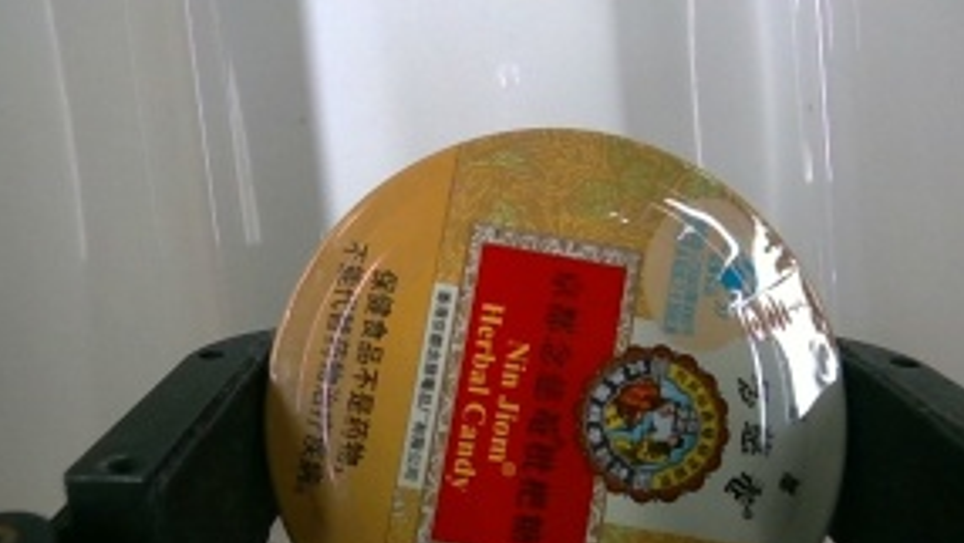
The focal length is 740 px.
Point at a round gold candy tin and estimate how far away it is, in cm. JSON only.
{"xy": [557, 392], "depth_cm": 8.1}
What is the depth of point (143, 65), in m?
0.181
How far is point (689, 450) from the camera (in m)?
0.081
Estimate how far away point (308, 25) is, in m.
0.182
